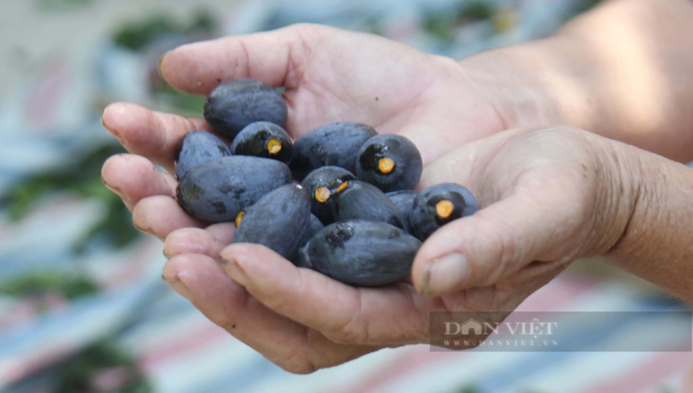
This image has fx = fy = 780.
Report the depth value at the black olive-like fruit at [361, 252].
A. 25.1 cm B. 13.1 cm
A
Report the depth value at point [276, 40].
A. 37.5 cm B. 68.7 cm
A
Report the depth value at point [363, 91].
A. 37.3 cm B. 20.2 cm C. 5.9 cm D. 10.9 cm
A
